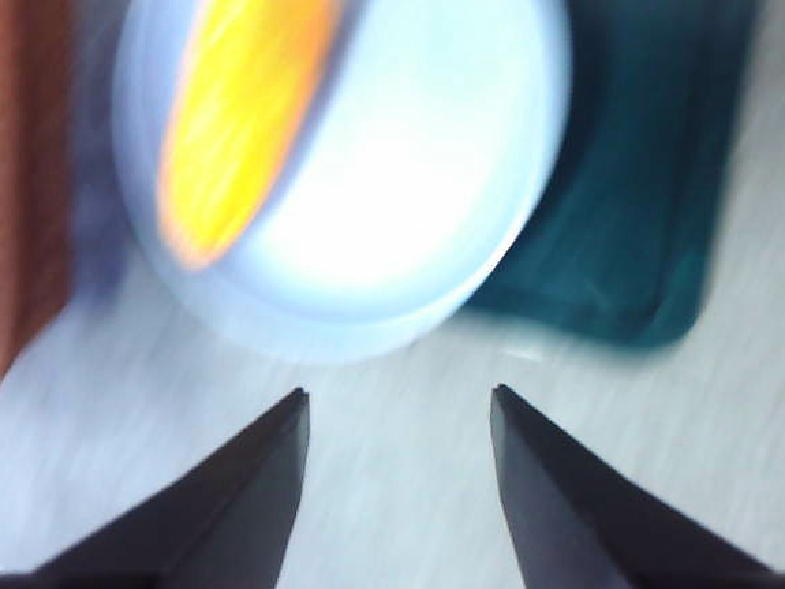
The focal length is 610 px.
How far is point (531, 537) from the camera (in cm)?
9.5
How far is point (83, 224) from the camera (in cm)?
35.7
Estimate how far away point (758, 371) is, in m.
0.213
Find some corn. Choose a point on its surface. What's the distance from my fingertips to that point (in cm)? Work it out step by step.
Where the fingertips would meet: at (403, 407), depth ≈ 12.3 cm
Corn: at (270, 4), depth ≈ 22.0 cm
Ahead = object depth − fingertip depth = 22.0 − 12.3 = 9.7 cm
Right of the fingertips ≈ -4.6 cm
Down from the fingertips ≈ -12.0 cm
Distance = √(ahead² + right² + down²) = √(9.7² + (-4.6)² + (-12.0)²) = 16.1 cm
